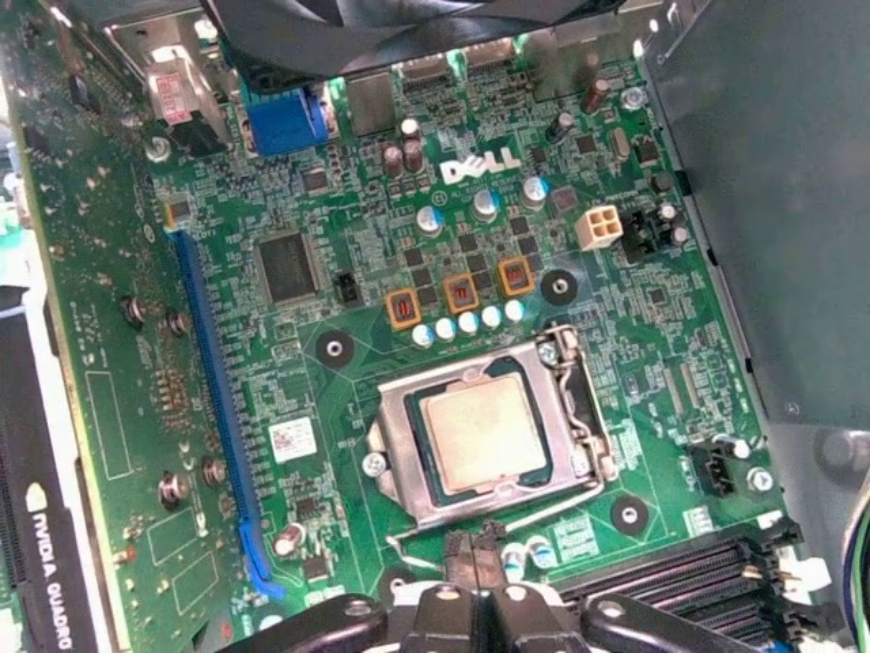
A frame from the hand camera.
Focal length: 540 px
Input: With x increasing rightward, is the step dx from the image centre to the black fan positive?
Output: no
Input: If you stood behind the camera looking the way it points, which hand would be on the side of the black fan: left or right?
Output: left
